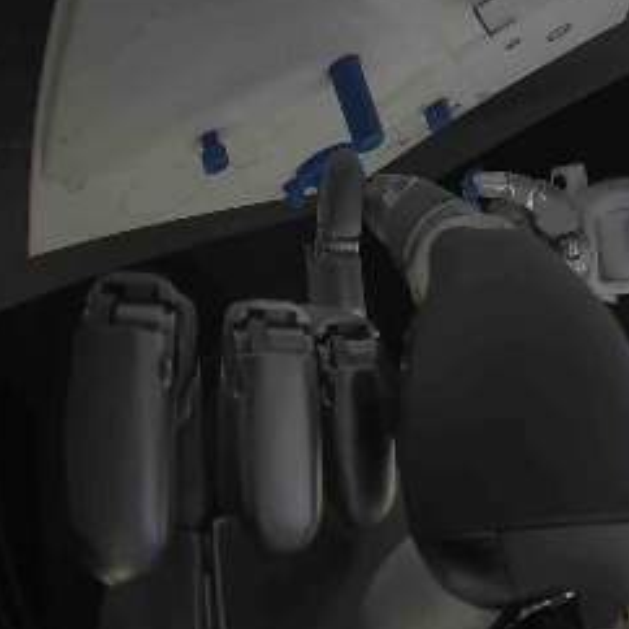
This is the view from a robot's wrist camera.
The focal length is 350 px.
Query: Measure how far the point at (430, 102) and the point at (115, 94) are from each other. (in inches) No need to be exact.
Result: Best guess: 10 in.
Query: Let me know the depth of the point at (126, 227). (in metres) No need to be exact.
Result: The camera is 0.25 m from the point at (126, 227).
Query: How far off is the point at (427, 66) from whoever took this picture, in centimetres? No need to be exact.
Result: Around 21 cm.
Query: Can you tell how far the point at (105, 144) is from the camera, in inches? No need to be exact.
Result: Roughly 5 in from the viewpoint.
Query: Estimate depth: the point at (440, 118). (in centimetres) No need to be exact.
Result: 27 cm.
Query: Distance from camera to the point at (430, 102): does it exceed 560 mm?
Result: no
